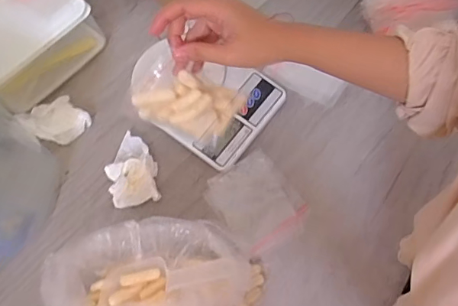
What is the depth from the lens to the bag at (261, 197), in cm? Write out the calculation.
Edges: (229, 169), (283, 241)
Actual size across the line of sight ≈ 11.5 cm
Size in the image = sqrt((283 - 229)^2 + (241 - 169)^2) = 90 px
Focal length ≈ 430 px
Distance = focal length * actual size / size in the image = 430 * 11.5 / 90 = 54.9 cm
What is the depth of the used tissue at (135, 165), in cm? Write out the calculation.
Edges: (128, 130), (128, 208)
Actual size across the line of sight ≈ 10.6 cm
Size in the image = 208 - 130 = 78 px
Distance = focal length * actual size / size in the image = 430 * 10.6 / 78 = 58.4 cm
